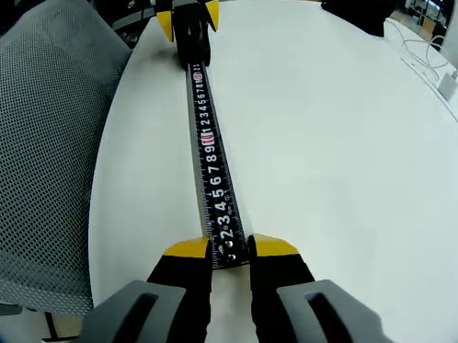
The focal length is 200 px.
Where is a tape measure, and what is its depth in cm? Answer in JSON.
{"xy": [219, 210], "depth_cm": 13.0}
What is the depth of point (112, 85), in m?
0.275
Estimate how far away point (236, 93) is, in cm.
21.8
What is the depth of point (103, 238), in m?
0.130
